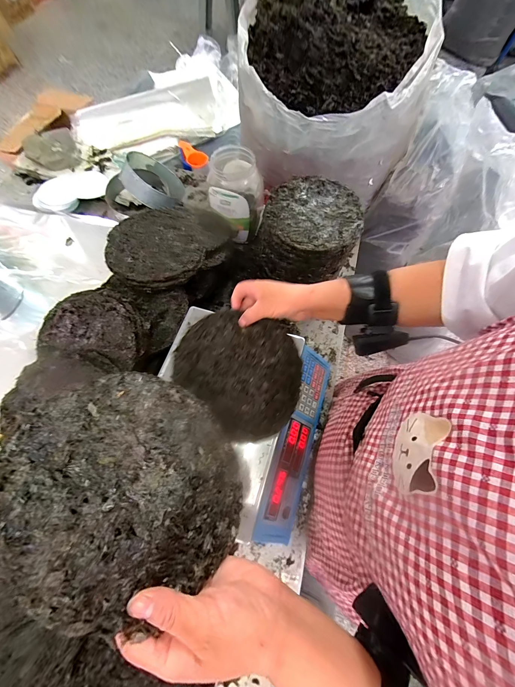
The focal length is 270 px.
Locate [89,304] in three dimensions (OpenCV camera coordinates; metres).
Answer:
(-0.322, -0.074, 0.521)

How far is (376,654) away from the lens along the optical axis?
0.22 meters

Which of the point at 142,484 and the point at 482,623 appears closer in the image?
the point at 482,623

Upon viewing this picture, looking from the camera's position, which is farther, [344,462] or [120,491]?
[344,462]

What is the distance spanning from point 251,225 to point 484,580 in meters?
0.83

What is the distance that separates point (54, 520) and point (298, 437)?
1.269 ft

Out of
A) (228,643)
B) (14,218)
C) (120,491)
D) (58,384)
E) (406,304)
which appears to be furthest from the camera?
(14,218)

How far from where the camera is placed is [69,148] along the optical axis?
89.5 centimetres

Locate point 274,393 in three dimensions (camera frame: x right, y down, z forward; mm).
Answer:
(26, 74, 404)

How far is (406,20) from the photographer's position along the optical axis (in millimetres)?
747

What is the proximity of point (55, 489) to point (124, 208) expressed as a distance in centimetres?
92.1

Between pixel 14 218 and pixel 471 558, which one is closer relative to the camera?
pixel 471 558

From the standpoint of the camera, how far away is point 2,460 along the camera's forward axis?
0.18 meters

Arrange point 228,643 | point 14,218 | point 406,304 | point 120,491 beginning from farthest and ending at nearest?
point 14,218 → point 406,304 → point 120,491 → point 228,643

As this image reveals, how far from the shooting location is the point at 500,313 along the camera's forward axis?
0.27 m

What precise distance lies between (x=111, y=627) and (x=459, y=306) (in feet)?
1.31

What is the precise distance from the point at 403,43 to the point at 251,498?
1.13 metres

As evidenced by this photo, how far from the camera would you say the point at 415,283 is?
0.34 meters

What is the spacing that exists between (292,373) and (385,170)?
72.1 centimetres

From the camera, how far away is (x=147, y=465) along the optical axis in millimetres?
245

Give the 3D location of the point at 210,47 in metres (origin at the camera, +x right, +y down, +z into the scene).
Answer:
(-0.204, -1.287, 1.184)

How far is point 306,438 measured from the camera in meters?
0.51

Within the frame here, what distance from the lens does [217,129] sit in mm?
1194
